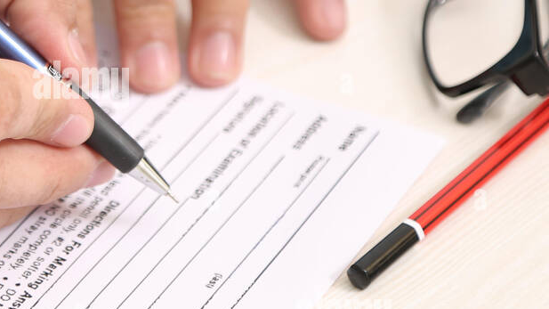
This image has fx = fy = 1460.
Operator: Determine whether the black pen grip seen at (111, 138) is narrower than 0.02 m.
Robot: Yes.
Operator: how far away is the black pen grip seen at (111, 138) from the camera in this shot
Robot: Around 0.409 m.
